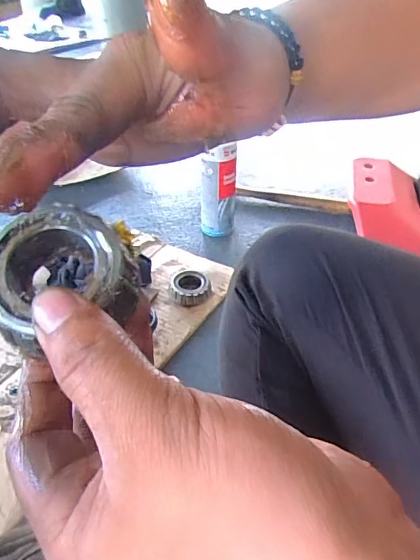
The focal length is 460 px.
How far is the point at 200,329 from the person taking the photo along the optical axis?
726mm

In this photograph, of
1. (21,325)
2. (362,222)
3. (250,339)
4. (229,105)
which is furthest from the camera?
(362,222)

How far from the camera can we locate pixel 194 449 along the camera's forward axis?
0.350 feet

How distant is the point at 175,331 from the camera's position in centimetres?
71.3

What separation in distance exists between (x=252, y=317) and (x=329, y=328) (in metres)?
0.074

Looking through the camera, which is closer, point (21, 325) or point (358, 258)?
point (21, 325)

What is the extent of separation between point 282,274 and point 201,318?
29.0 centimetres

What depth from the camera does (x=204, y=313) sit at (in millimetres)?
745

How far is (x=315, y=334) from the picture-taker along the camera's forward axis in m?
0.423

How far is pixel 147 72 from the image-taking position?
17.1 centimetres

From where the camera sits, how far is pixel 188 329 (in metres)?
0.716

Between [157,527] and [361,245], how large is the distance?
43.8cm

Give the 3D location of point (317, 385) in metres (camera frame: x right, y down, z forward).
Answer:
(0.093, 0.092, 0.405)

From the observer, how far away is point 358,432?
370 mm

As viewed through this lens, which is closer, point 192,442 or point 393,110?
point 192,442

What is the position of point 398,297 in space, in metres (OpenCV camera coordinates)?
(0.174, 0.016, 0.436)

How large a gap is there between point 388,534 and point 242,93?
0.150m

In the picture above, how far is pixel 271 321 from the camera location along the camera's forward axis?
0.445m

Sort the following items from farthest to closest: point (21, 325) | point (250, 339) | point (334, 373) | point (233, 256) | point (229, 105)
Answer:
point (233, 256) > point (250, 339) > point (334, 373) > point (229, 105) > point (21, 325)

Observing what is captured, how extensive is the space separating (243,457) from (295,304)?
0.344 metres

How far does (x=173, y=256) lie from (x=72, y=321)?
740 millimetres

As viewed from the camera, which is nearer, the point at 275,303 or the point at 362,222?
the point at 275,303

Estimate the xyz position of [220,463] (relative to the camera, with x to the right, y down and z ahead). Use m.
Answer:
(0.002, 0.042, 0.105)
